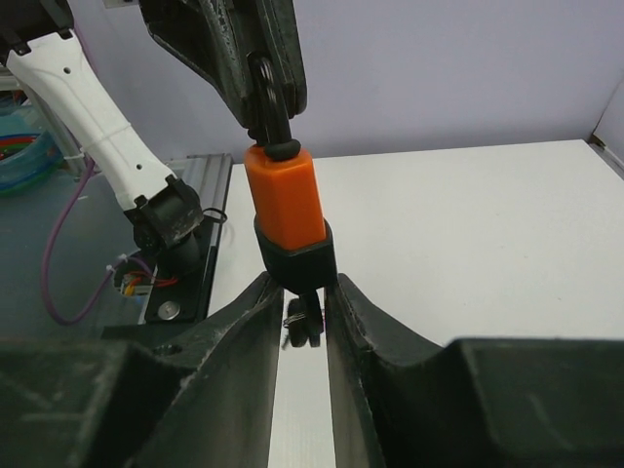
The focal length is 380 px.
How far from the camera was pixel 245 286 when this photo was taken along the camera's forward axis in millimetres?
550

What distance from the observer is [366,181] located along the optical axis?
2.297 feet

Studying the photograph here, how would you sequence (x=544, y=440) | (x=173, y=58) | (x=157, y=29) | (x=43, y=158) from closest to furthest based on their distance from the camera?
(x=544, y=440)
(x=157, y=29)
(x=173, y=58)
(x=43, y=158)

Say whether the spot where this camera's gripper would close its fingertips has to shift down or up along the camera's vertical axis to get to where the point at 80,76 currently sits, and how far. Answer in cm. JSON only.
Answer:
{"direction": "up", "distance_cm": 18.5}

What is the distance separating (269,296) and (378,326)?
3.7 cm

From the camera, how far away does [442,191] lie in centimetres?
66.7

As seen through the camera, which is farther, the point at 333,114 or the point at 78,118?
the point at 333,114

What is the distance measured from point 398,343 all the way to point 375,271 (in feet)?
1.592

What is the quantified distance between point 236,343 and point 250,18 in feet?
0.296

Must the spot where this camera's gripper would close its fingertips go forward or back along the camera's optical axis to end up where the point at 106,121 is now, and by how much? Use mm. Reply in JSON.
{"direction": "forward", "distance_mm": 279}

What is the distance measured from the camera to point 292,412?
1.385 ft

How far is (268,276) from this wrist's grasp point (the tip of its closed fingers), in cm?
2.1

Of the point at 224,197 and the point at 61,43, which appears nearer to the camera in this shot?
the point at 61,43

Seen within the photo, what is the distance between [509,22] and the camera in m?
0.629

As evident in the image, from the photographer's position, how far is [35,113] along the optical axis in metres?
0.835

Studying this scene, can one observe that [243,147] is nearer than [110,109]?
No

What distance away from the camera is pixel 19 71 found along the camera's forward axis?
1.258 ft

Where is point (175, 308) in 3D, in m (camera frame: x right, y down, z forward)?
(-0.182, 0.106, 0.519)

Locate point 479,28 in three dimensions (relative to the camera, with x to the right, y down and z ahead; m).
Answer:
(0.284, -0.339, 0.634)

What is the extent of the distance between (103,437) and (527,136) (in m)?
0.914

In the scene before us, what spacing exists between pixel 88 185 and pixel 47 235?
13.5 cm

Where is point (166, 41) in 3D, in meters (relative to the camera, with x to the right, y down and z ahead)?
(-0.055, -0.073, 0.147)

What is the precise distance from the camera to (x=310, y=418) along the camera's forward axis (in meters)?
0.417

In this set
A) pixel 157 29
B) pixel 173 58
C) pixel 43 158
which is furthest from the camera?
pixel 43 158

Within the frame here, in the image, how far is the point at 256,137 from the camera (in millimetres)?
121

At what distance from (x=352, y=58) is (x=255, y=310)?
0.658 meters

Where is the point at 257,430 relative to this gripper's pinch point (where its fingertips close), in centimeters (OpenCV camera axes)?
(-0.9, 2.5, -6.7)
